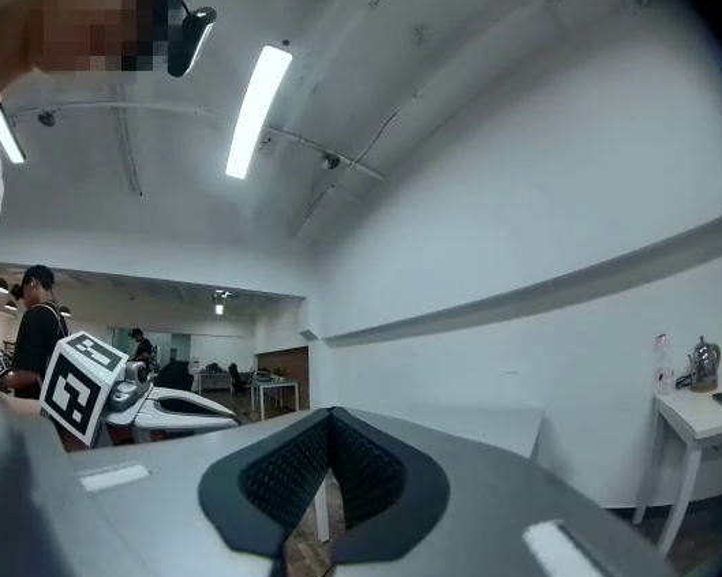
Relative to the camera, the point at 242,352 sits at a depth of 17.7 feet.
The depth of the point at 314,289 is 10.7 feet.
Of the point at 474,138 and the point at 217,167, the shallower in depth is the point at 474,138.
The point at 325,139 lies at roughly 6.1 feet from the camera.
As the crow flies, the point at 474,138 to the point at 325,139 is 4.5 feet.
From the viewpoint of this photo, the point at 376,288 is 7.1 feet away.
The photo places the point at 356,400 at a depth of 7.7 feet.
